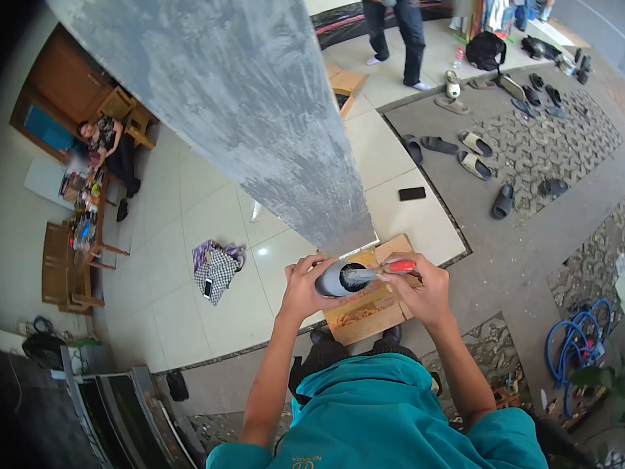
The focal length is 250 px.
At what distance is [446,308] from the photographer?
0.296 m

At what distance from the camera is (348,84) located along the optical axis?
1544 mm

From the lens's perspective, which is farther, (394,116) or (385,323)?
(394,116)

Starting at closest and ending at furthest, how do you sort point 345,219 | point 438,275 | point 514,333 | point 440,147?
1. point 438,275
2. point 345,219
3. point 514,333
4. point 440,147

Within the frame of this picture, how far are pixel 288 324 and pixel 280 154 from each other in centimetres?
32.6

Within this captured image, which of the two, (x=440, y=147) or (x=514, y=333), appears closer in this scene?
(x=514, y=333)

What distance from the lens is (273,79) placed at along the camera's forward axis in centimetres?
31.4

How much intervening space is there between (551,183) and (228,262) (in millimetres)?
2267

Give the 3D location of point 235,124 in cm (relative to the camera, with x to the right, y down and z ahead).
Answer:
(-13.3, -17.8, 36.7)

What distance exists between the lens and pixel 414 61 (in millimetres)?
1308

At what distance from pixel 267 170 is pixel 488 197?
1.384 metres

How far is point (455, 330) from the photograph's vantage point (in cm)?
30.3

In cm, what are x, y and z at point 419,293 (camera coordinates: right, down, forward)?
(14.5, 8.2, 30.9)

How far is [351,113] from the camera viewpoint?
5.212 ft

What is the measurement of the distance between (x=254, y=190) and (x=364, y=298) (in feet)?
3.064

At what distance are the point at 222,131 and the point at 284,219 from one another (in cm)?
37.5

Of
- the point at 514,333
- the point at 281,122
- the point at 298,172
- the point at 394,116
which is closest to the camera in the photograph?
the point at 281,122

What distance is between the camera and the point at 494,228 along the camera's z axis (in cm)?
116.5

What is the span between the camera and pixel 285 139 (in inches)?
17.44

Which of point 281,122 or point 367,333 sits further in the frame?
point 367,333

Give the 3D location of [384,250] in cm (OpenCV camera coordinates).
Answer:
(36.9, 8.4, 124.0)

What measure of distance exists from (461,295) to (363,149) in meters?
1.081

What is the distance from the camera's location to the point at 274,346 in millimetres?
402
